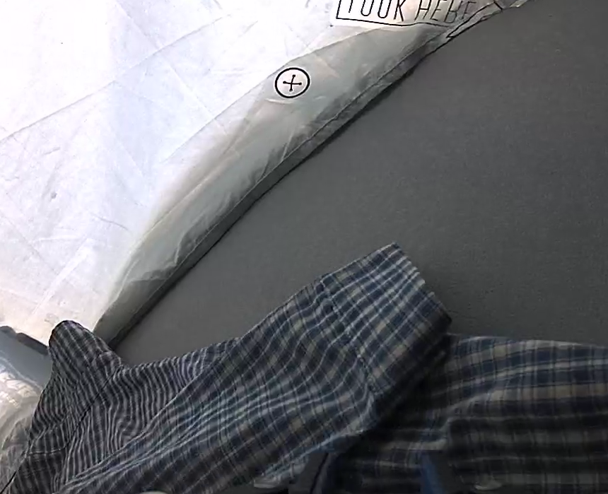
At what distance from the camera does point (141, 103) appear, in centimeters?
Roughly 40.3 centimeters

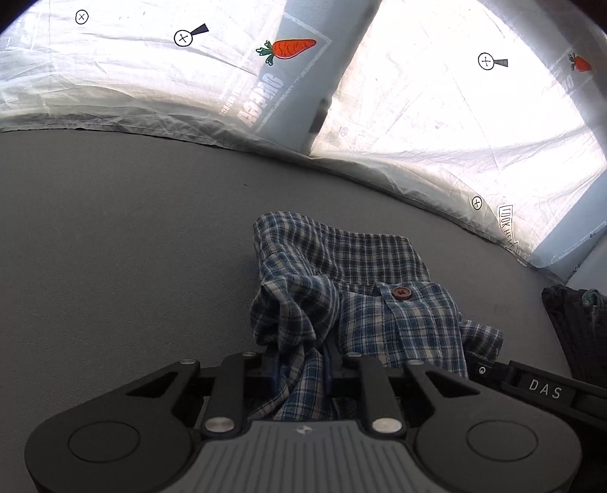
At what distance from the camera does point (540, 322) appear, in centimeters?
Roughly 41.7 centimeters

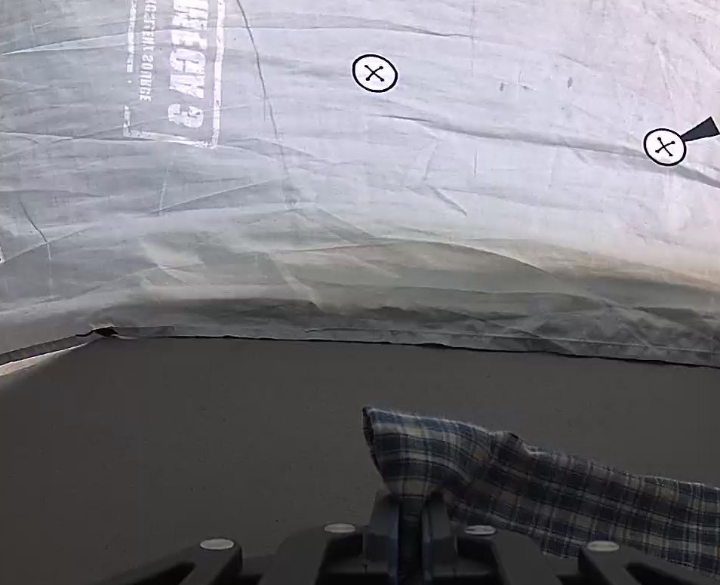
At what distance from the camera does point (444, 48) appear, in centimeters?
Roughly 31.9 centimeters

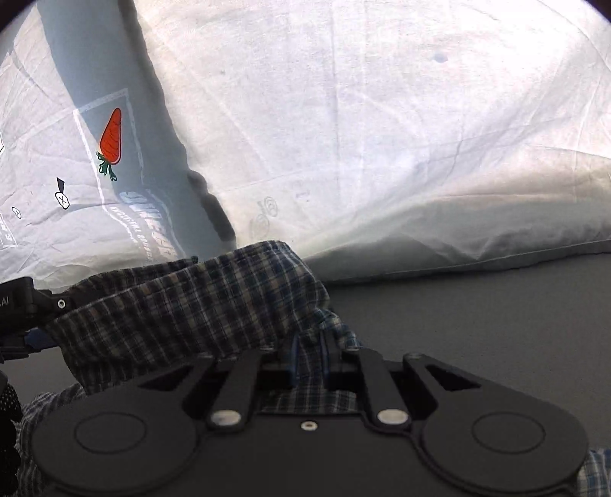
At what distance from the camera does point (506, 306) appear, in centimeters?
Roughly 14.9 centimeters

